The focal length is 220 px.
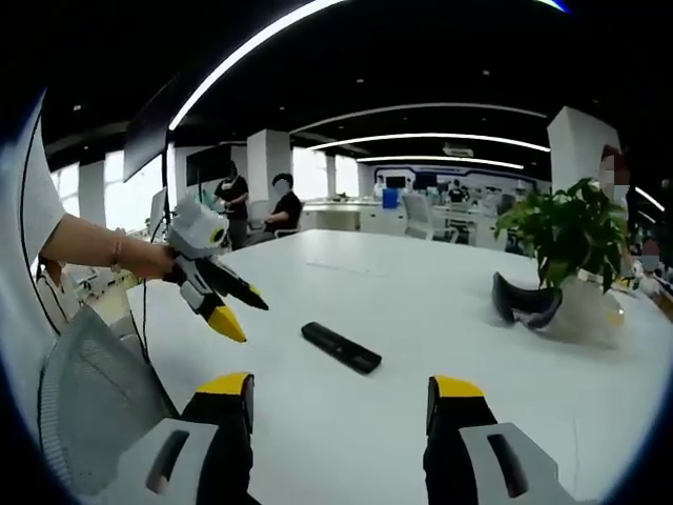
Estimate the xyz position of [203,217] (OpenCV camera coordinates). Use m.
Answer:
(-0.173, -0.067, 0.242)

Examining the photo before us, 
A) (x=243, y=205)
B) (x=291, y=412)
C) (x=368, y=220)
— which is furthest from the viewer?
(x=368, y=220)

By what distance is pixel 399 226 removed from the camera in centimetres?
257.0

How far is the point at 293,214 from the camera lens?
7.710ft

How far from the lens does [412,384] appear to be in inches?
10.08

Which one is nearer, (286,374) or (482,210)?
(286,374)

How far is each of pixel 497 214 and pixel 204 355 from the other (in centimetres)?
341.0

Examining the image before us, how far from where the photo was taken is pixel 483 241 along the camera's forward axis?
2.194 metres

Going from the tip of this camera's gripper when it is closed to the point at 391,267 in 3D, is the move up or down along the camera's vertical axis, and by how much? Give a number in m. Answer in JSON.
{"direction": "up", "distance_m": 0.061}

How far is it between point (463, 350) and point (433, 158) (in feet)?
18.531

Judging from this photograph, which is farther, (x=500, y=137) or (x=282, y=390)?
(x=500, y=137)

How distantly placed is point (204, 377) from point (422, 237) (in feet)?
7.020

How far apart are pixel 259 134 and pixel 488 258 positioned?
13.432 ft

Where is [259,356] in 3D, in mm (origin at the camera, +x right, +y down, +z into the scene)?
(-125, 137, 318)

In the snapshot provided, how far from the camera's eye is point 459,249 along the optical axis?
0.896m

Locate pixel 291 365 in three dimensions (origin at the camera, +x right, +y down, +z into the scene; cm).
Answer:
(-6.9, 14.1, 30.1)

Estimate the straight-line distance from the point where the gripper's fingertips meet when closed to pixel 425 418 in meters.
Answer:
0.165

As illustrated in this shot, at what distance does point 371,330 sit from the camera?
1.257ft

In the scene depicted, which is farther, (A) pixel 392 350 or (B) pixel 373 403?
(A) pixel 392 350

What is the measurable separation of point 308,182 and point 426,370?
503.1 centimetres

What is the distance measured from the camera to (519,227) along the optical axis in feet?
1.297

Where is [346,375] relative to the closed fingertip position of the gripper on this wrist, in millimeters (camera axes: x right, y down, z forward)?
(0, 91, 156)

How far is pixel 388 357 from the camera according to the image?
0.314 m

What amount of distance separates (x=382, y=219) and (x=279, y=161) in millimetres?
2338

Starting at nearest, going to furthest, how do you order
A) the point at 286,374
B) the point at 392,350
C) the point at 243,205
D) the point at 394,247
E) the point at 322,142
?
the point at 286,374 → the point at 392,350 → the point at 394,247 → the point at 243,205 → the point at 322,142

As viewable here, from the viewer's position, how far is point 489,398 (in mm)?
205

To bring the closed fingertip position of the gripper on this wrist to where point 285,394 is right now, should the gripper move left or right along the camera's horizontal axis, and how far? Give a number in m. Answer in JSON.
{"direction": "left", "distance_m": 0.079}
